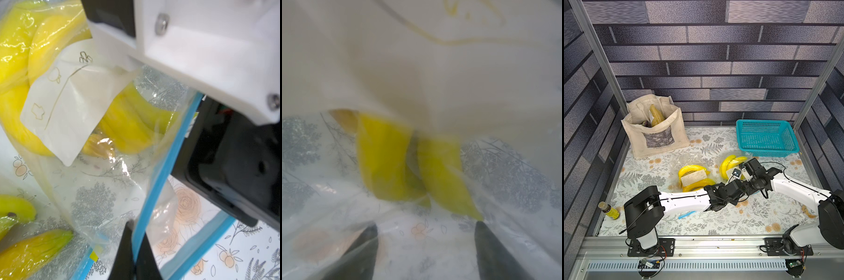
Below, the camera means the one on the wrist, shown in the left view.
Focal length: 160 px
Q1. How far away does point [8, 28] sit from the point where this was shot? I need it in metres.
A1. 0.141 m

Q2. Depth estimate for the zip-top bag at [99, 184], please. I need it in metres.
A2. 0.186 m

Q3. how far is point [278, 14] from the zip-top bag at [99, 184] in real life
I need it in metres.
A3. 0.186 m

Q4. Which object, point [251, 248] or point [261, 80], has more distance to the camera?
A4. point [251, 248]

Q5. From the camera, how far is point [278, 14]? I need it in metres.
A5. 0.066 m

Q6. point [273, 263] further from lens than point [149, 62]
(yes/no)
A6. yes

